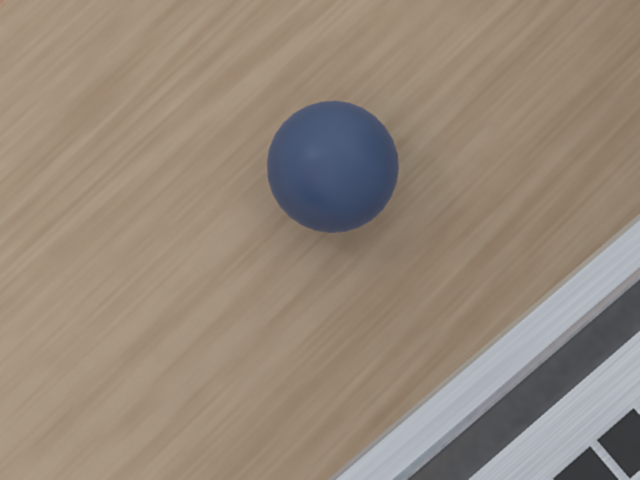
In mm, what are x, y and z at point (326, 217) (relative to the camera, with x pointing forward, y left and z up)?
(407, -2, 7)

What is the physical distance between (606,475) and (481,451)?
0.11 metres

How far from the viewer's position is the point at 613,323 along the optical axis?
0.901ft

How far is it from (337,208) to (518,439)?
9.6cm

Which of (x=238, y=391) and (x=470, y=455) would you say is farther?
(x=238, y=391)

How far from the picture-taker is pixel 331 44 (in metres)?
0.45

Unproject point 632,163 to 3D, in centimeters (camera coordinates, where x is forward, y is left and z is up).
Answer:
(44.6, -10.7, 2.6)

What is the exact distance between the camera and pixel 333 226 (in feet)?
1.35

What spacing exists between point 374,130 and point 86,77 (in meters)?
0.11

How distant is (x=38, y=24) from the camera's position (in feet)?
1.47

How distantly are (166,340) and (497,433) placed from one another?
0.520ft

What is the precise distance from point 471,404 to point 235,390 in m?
0.22

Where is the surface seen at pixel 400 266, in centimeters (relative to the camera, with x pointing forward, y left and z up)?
(43.8, -2.7, -0.9)

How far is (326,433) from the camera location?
0.43 m

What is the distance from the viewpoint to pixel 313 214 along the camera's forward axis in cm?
40.7

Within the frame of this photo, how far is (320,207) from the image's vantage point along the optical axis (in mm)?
404

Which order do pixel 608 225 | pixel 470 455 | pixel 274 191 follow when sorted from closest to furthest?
1. pixel 470 455
2. pixel 274 191
3. pixel 608 225

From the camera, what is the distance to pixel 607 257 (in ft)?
0.73

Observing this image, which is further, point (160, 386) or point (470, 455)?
point (160, 386)

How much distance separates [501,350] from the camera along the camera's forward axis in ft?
0.72

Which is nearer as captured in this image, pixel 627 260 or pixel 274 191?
pixel 627 260

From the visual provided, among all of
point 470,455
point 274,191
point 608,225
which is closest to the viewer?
point 470,455

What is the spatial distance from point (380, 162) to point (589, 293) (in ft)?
0.62
